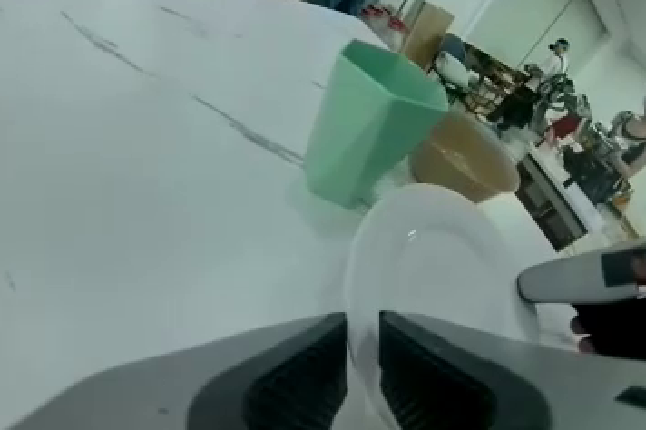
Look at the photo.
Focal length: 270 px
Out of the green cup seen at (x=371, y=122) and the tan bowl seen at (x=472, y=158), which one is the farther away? The tan bowl is the more distant one.
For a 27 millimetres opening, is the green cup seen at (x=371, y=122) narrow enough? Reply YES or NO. NO
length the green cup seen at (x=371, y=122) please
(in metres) Best guess, 0.106 metres.
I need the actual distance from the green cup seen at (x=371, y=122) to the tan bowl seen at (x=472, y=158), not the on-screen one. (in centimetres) 18.9 centimetres or so.
